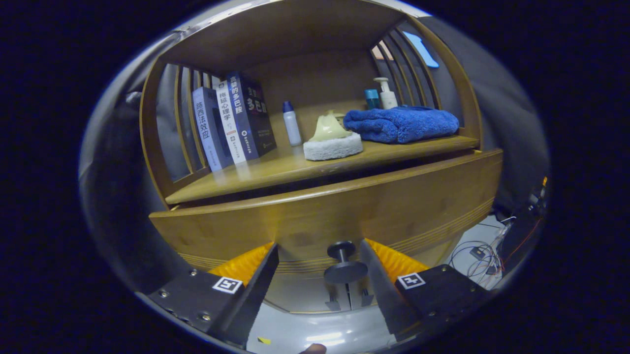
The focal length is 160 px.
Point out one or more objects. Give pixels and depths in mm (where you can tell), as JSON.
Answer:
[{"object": "floor", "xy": [480, 258]}, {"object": "dark round drawer knob", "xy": [344, 268], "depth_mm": 110}]

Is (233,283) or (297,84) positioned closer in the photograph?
(233,283)

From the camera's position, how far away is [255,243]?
0.465ft

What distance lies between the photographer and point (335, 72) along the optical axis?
40.1cm

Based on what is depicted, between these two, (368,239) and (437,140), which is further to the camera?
(437,140)

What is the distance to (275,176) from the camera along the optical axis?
175 millimetres

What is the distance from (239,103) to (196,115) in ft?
0.381

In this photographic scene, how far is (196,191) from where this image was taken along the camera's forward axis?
190 millimetres

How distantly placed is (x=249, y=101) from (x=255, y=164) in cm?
21.3

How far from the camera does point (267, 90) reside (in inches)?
16.47

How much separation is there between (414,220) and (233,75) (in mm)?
474

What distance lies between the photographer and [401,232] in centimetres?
14.2

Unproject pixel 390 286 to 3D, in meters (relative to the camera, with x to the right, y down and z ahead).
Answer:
(0.039, 0.066, 0.065)

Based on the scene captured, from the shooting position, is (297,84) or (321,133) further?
(297,84)

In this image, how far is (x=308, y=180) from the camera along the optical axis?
174 millimetres

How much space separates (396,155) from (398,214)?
0.078 m

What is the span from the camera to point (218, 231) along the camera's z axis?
5.42 inches

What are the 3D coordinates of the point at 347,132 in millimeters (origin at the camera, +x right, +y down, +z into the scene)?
(34, -71, 186)
